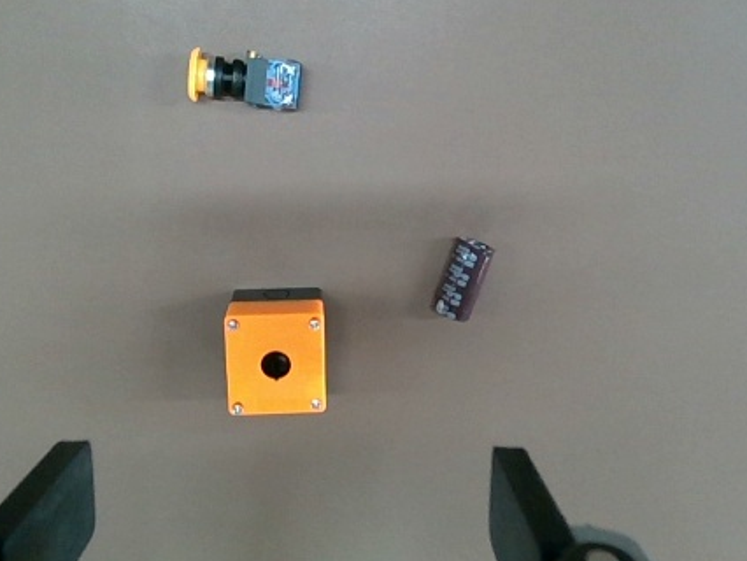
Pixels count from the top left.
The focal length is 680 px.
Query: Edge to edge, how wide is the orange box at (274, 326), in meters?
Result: About 0.071 m
